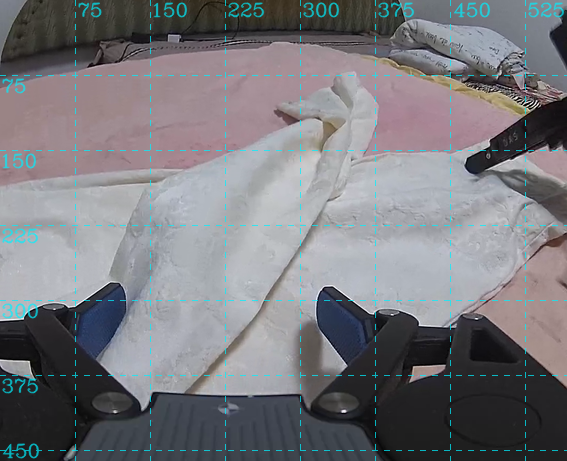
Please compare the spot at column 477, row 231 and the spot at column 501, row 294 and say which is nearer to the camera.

The spot at column 501, row 294

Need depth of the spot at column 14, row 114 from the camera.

39.7 centimeters

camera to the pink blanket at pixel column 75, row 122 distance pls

37.7 centimeters

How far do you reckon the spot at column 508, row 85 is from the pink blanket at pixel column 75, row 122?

107.0 centimeters

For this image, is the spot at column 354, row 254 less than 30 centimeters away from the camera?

Yes

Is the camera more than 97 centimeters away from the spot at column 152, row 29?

Yes

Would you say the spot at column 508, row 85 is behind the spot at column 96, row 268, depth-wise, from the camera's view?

Yes

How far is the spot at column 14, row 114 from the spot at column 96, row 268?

37.6 centimeters

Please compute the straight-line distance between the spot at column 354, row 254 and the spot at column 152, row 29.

147.1 centimeters

